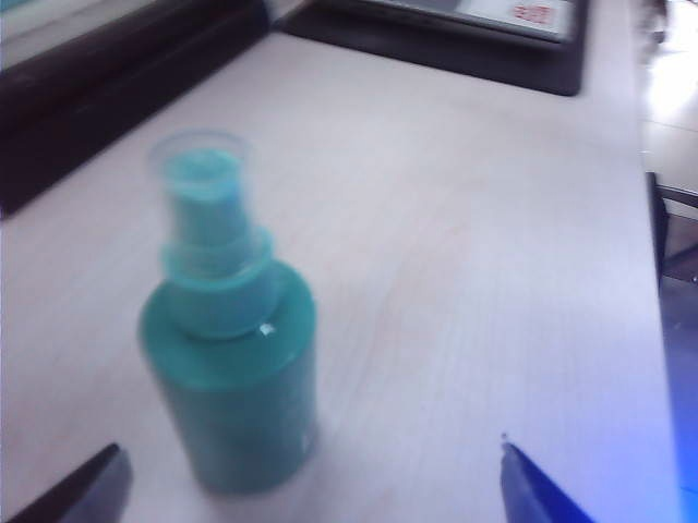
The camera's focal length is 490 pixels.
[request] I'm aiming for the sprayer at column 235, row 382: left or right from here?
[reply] left
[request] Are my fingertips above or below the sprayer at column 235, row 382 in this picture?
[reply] below
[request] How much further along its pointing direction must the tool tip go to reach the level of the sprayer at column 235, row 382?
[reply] 22 millimeters
